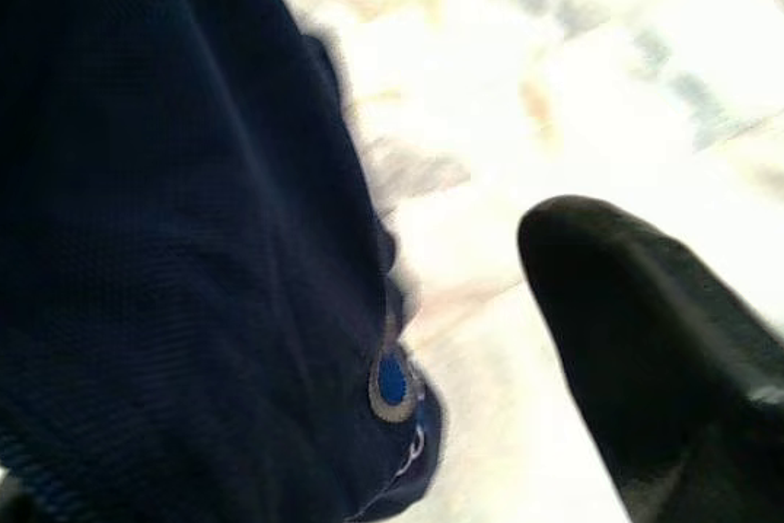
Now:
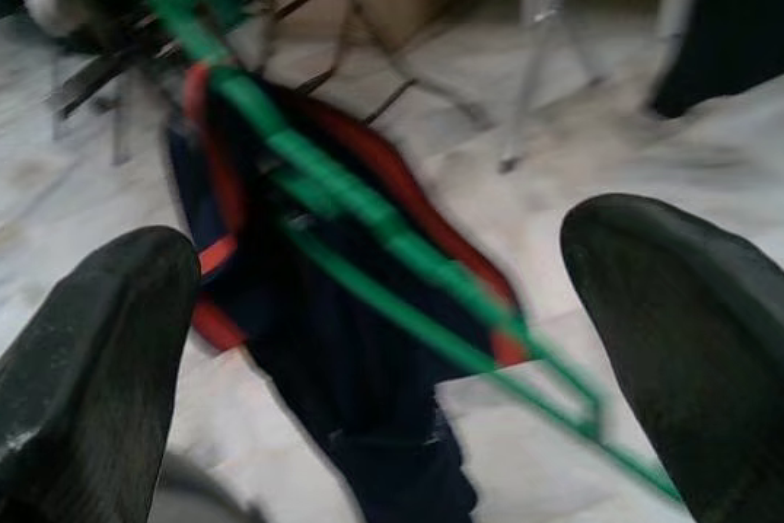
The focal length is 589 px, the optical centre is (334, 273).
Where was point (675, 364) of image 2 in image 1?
on the gripper
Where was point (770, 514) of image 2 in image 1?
on the gripper
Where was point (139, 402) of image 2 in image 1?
on the gripper
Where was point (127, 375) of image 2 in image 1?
on the gripper
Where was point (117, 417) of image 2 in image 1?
on the gripper
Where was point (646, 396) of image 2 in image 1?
on the gripper
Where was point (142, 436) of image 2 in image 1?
on the gripper
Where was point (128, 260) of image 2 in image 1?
on the gripper
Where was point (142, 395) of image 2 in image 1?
on the gripper
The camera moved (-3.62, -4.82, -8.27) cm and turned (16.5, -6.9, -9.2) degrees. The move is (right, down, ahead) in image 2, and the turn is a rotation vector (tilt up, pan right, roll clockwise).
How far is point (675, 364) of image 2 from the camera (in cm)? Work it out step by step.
Same point in image 1: it moves with the camera, so can't triangulate
Depth ≈ 7.2 cm
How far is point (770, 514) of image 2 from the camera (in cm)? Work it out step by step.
Same point in image 1: it moves with the camera, so can't triangulate
Depth ≈ 6.4 cm
